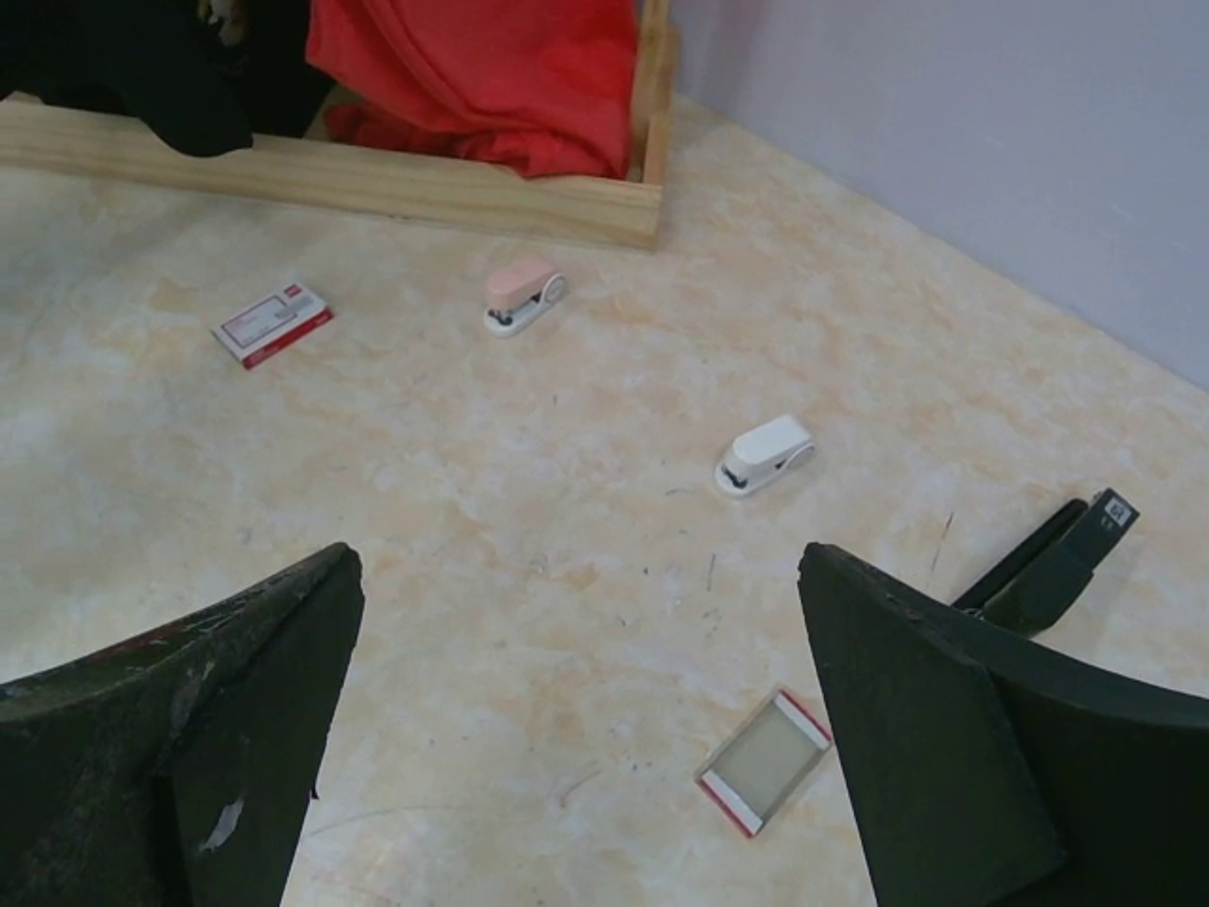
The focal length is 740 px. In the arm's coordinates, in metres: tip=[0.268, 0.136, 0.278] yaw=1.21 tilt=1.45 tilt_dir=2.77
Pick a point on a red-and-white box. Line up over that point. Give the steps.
Red-and-white box: at (257, 331)
Where the gripper would land: (538, 789)
Offset right in the picture ≈ -0.200 m
Offset up in the picture ≈ 0.272 m
Picture right, in the arm's axes = (cos(yaw), sin(yaw)) = (cos(1.21), sin(1.21)) = (0.353, 0.936)
Picture up, in the arm's axes = (-sin(yaw), cos(yaw)) = (-0.936, 0.353)
Move = offset right × picture right + offset up × picture up = -0.200 × (0.353, 0.936) + 0.272 × (-0.936, 0.353) = (-0.325, -0.091) m
New position = tip + move = (0.268, 0.136) + (-0.325, -0.091) = (-0.057, 0.045) m
Length of the move = √((-0.325)² + (-0.091)²) = 0.337 m
Lined up already (within 0.02 m)? 0.337 ≥ 0.02, so no
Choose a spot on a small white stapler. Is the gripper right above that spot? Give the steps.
Small white stapler: at (762, 454)
Where the gripper would land: (538, 789)
Offset right in the picture ≈ 0.121 m
Offset up in the picture ≈ 0.179 m
Picture right, in the arm's axes = (cos(yaw), sin(yaw)) = (cos(1.21), sin(1.21)) = (0.353, 0.936)
Picture up, in the arm's axes = (-sin(yaw), cos(yaw)) = (-0.936, 0.353)
Move = offset right × picture right + offset up × picture up = 0.121 × (0.353, 0.936) + 0.179 × (-0.936, 0.353) = (-0.125, 0.176) m
New position = tip + move = (0.268, 0.136) + (-0.125, 0.176) = (0.143, 0.312) m
Length of the move = √((-0.125)² + 0.176²) = 0.216 m
Lined up (within 0.02 m)? 0.216 ≥ 0.02, so no
